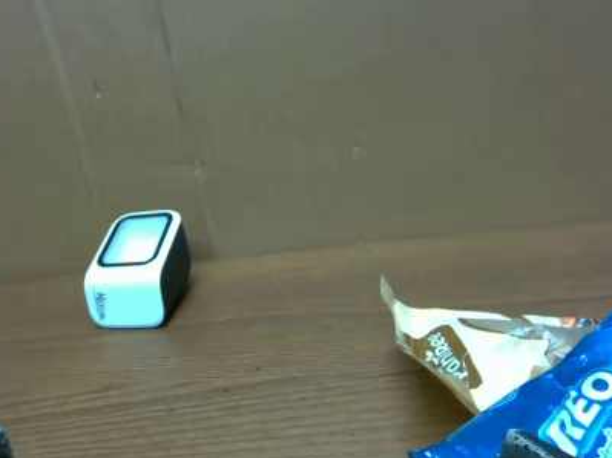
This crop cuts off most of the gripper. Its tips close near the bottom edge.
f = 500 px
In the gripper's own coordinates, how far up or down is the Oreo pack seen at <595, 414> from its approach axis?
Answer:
Down by 0.076 metres
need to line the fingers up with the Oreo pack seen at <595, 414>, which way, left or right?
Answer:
right
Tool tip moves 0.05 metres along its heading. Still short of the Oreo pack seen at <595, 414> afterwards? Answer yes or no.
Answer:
Yes
